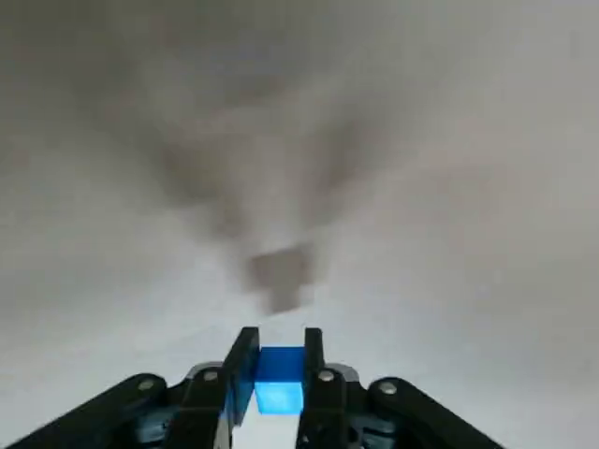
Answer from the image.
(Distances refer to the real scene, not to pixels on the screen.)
Distance (point (x=146, y=432), point (x=362, y=358)): 12.0 centimetres
distance between point (x=199, y=330) and point (x=190, y=301): 1.8 centimetres
farther one between point (x=146, y=432) and point (x=540, y=189): Point (x=540, y=189)
point (x=252, y=136) camera range: 13.3 centimetres
